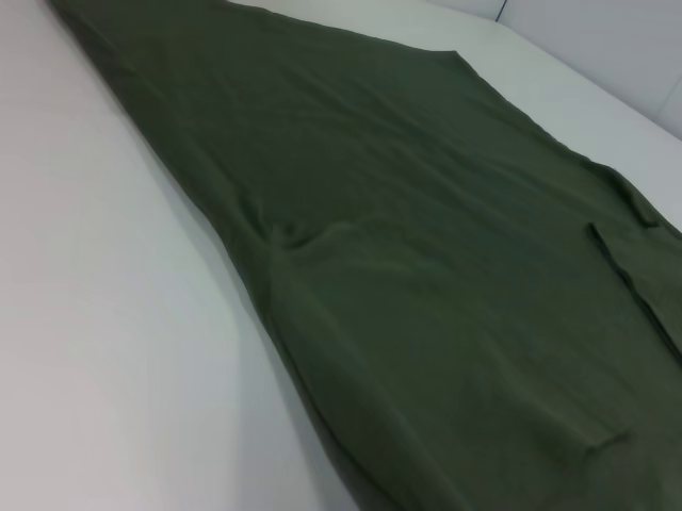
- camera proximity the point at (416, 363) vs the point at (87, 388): point at (87, 388)
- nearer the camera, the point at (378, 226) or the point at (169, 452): point at (169, 452)
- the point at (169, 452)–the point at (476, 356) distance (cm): 16.8
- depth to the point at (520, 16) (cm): 121.2
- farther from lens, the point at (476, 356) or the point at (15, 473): point at (476, 356)
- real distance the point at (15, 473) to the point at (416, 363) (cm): 17.5
